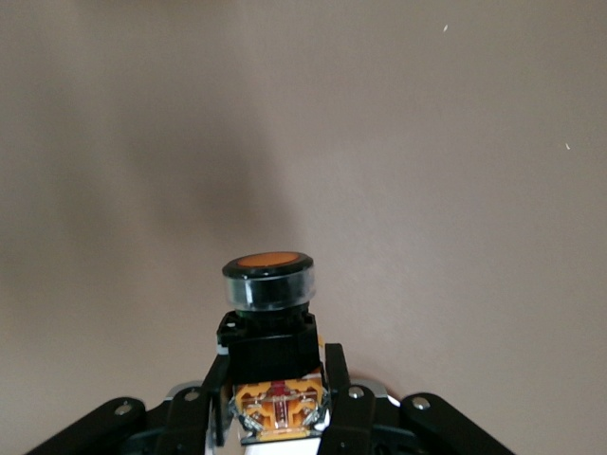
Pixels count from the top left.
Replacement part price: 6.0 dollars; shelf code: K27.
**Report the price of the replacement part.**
The replacement part costs 6.0 dollars.

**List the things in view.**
In view are black gripper fingers with metal screws, and a black part with a round orange-centred top and a see-through orange base, against a plain surface.

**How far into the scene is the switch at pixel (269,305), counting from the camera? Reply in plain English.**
126 mm from the camera.

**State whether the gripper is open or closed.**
The gripper appears to be closed around an object between its fingers.

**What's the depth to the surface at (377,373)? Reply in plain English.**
The surface at (377,373) sits about 367 mm away.

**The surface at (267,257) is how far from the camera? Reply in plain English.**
146 mm from the camera.

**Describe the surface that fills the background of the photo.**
It is a plain, smooth beige-grey surface with soft shadows and a couple of tiny pale specks.

